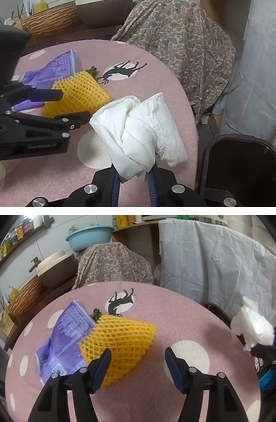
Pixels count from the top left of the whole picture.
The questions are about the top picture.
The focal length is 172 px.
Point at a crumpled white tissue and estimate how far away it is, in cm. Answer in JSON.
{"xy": [142, 131], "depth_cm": 10.6}
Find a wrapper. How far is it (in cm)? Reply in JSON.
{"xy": [58, 67], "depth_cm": 29.1}
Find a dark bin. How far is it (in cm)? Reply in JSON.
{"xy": [242, 173], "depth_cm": 42.8}
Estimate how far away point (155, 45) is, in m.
0.71
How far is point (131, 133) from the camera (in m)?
0.11
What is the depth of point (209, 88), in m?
0.85
